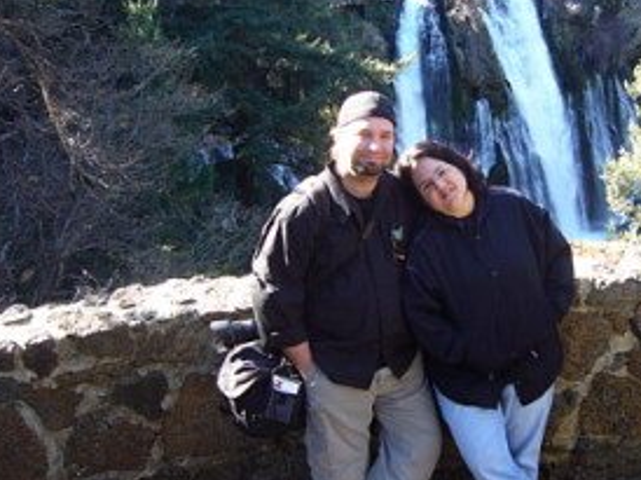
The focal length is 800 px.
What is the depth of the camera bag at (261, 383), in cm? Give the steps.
Edges: (259, 341), (260, 437)
Physical size ~ 29.3 cm
Size in pixels = sqrt((260 - 259)**2 + (437 - 341)**2) = 96 px
Depth = focal length * physical size / size in pixels = 800 * 29.3 / 96 = 244.2 cm
